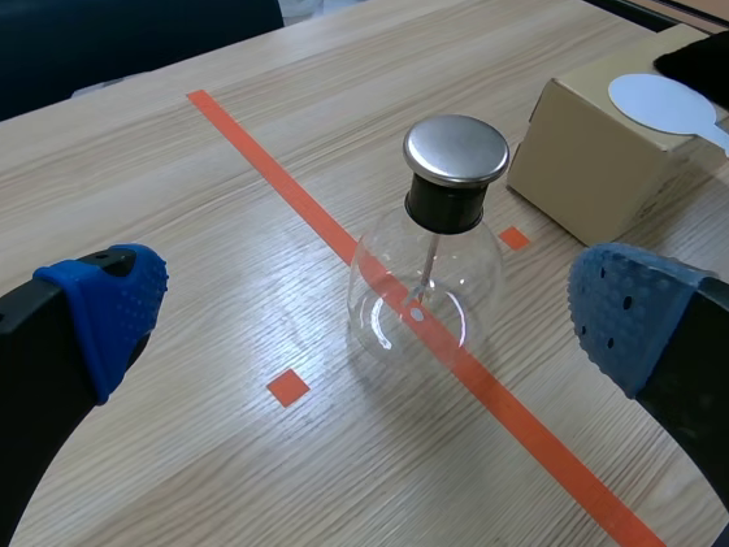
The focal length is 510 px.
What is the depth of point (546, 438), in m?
0.30
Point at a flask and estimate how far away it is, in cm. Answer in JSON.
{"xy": [425, 268], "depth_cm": 26.9}
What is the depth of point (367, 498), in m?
0.28
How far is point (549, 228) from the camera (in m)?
0.41
